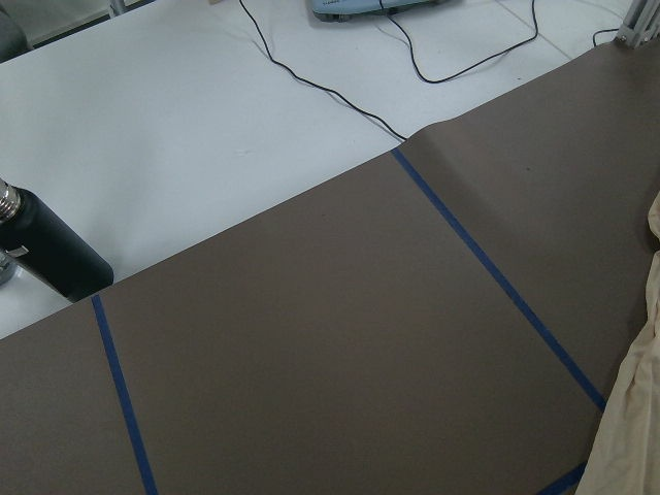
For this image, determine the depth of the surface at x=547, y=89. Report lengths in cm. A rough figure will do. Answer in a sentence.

It's about 64 cm away.

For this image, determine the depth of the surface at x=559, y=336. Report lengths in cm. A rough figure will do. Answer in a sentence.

It's about 48 cm away.

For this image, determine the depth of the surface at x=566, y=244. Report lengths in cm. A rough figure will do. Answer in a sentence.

It's about 53 cm away.

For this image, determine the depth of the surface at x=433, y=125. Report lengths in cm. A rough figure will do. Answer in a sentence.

It's about 63 cm away.

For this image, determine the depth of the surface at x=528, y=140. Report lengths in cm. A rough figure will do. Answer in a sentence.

It's about 60 cm away.

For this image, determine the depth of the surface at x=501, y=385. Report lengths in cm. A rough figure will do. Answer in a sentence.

It's about 46 cm away.

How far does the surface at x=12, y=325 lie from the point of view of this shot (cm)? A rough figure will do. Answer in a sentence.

I'd estimate 65 cm.

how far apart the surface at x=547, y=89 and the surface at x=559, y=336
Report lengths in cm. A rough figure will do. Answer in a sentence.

That's roughly 35 cm.

